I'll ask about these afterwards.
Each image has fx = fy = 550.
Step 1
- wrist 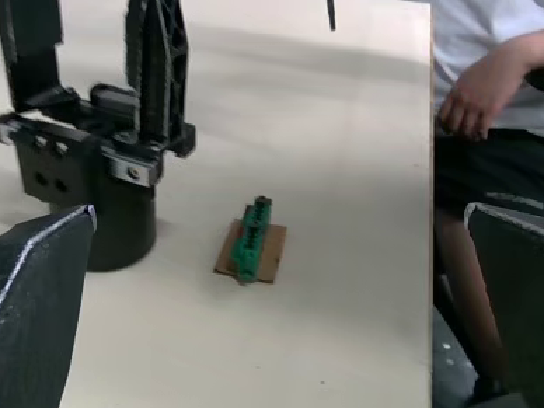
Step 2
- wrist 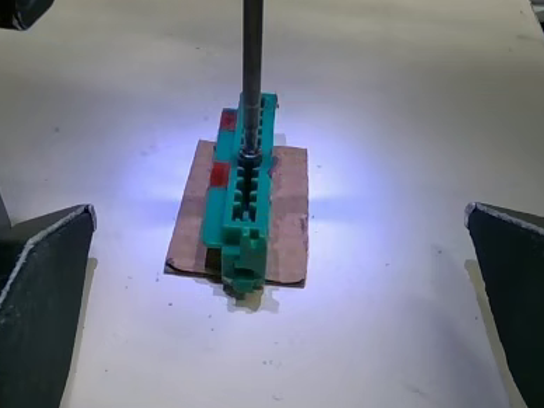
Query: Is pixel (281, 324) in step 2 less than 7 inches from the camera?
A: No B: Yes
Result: B: Yes
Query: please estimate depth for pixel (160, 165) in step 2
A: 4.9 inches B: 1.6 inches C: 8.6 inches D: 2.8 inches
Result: A: 4.9 inches
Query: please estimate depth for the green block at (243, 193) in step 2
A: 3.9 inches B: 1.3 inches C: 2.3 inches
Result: A: 3.9 inches
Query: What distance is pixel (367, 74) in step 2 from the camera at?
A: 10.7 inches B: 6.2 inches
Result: B: 6.2 inches
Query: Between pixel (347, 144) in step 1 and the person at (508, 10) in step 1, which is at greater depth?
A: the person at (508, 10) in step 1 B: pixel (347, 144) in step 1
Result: A: the person at (508, 10) in step 1
